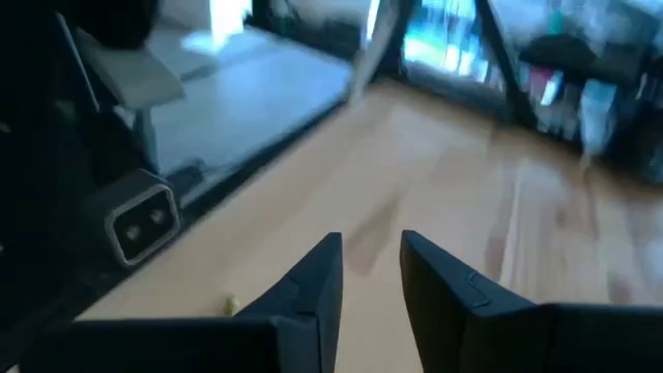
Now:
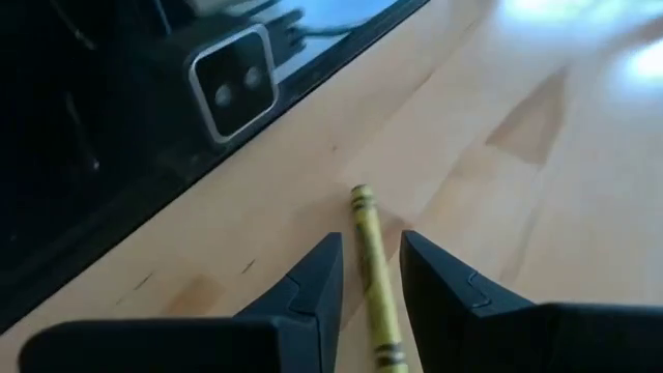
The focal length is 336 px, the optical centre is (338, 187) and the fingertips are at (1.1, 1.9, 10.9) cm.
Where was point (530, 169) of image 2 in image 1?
[362, 277]
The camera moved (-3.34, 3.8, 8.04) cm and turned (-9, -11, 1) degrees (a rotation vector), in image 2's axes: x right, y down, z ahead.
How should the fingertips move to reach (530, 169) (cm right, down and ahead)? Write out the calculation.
Same point in image 1: (362, 277)
Lens distortion: small
Without the rotation = (362, 277) rotated by (9, 11, -1) degrees = (428, 223)
Shift in x = 428 - 530 = -102 px
Pixels from centre = 428 - 338 = 90 px
Depth = (focal length * move right - pixels from centre * move ahead) / shift = (336 * (-3.34) - 90 * 8.04) / (-102) = (-1122.24 - 723.6) / (-102) = -1845.84 / (-102) = 18.1 cm
Right of the camera = (x - centre x) * depth / focal length = (530 - 338) * 18.1 / 336 = 10.3 cm
Down from the camera = (y - centre y) * depth / focal length = (169 - 187) * 18.1 / 336 = -1.0 cm
Offset = (right, down, depth) - fingertips = (10.3, -1.0, 18.1) - (1.1, 1.9, 10.9) = (9.2, -2.9, 7.2) cm
Between the fingers? no
